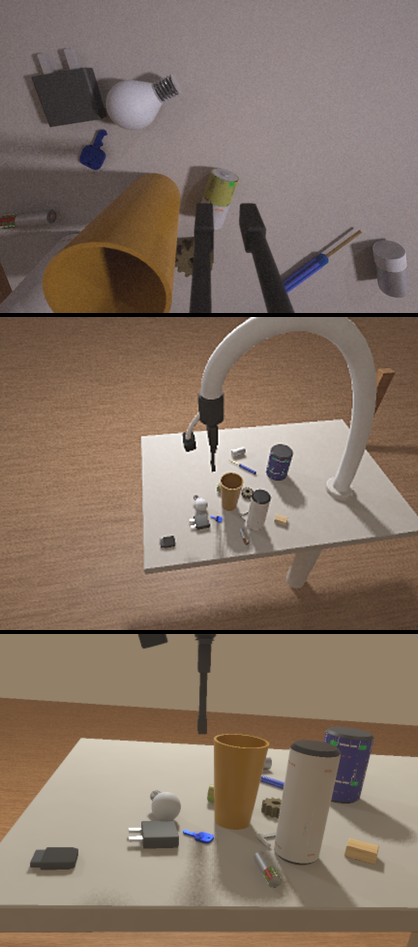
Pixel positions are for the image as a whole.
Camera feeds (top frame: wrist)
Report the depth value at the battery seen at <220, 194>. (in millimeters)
208 millimeters
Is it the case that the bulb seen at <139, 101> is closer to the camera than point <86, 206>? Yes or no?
yes
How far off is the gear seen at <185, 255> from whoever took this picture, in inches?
9.5 inches
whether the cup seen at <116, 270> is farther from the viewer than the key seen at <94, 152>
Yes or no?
no
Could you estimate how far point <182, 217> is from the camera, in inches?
9.7 inches
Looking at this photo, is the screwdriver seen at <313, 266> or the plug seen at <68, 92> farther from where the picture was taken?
the screwdriver
